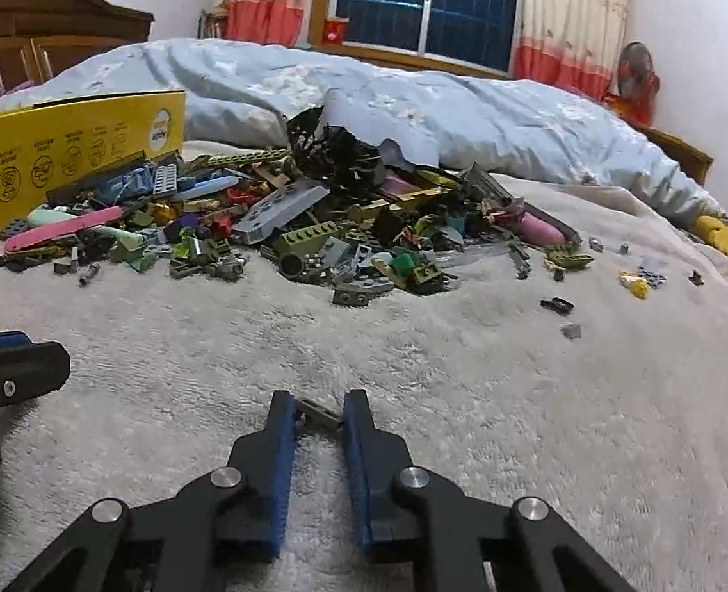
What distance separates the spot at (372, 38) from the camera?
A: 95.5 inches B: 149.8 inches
A
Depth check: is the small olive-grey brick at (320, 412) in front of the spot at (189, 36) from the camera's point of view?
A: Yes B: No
A
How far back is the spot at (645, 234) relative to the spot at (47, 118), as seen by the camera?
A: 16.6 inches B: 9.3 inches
B
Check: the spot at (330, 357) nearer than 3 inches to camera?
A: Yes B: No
B
